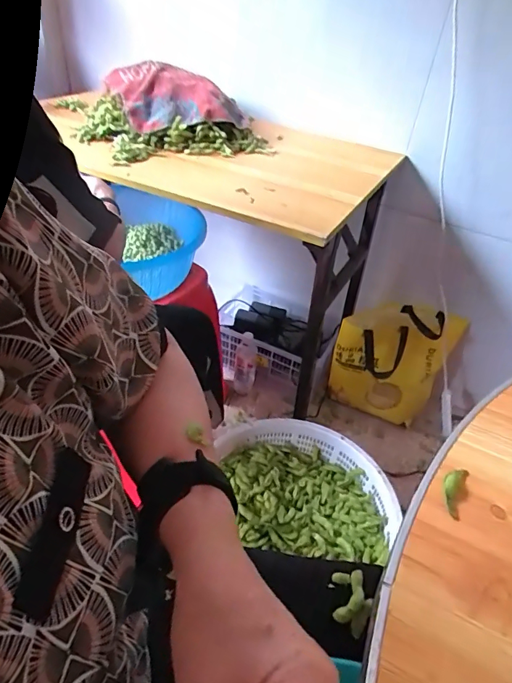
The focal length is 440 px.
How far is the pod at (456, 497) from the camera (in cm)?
37.4
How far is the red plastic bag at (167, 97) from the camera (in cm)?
99.8
